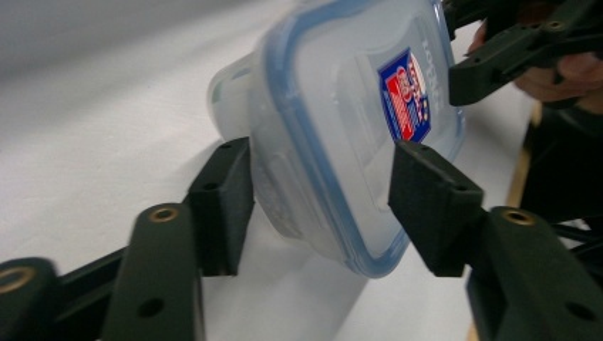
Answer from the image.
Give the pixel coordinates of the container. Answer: (342,120)
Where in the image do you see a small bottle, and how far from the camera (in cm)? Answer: I don't see any small bottle in this image.
